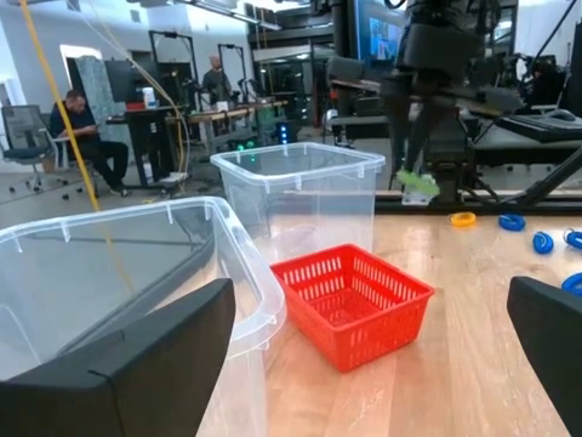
**Question:** Estimate how far from the lens pixel column 74, row 291 is.
**Answer:** About 36.9 centimeters.

**Question:** What distance separates pixel column 123, row 368 from the camera?
**Answer:** About 6.4 centimeters.

**Question:** How far away does pixel column 554, row 267 sit from the point where this was shot?
**Answer:** About 46.9 centimeters.

